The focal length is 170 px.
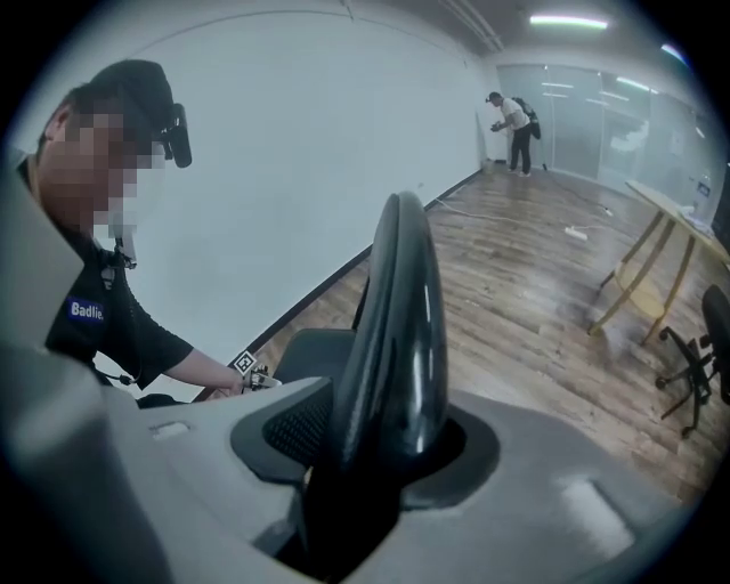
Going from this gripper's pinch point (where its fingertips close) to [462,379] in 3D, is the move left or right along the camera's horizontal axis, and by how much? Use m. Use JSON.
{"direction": "right", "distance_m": 0.427}

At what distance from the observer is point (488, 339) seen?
2.386 ft

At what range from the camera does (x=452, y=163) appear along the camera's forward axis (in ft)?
5.853

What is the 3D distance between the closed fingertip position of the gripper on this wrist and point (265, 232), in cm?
108.8

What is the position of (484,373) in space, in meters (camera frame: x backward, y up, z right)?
(-0.637, -0.357, 0.518)

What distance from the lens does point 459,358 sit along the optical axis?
0.724 meters

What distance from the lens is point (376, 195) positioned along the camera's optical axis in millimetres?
1305

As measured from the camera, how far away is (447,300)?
3.136 feet

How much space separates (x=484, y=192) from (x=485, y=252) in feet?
4.578

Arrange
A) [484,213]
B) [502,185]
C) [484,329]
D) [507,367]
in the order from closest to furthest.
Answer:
[507,367]
[484,329]
[484,213]
[502,185]

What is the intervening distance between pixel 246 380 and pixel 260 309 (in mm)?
731

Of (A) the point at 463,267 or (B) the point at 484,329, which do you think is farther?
(A) the point at 463,267

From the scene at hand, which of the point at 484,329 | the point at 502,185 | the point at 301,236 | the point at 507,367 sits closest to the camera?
the point at 507,367

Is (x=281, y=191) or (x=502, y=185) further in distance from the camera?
(x=502, y=185)

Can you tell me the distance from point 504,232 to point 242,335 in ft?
7.216

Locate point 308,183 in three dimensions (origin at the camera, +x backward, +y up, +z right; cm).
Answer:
(-94.7, 69.8, -37.3)

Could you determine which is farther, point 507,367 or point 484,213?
point 484,213

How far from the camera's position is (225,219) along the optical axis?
2.431ft

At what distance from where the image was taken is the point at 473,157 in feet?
6.836

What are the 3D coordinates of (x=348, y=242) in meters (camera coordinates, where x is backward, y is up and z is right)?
(-1.308, 0.399, -0.149)

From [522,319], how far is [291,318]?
147.3cm

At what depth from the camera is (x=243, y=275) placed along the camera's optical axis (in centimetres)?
91.3

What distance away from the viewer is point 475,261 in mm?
1085

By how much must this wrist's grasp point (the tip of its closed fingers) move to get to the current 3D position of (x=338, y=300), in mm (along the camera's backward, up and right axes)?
(-1121, 0, -205)

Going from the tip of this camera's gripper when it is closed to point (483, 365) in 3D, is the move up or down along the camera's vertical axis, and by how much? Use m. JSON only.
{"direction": "down", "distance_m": 0.276}

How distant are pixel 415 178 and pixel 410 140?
0.368 meters

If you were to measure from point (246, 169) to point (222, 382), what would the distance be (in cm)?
102.3
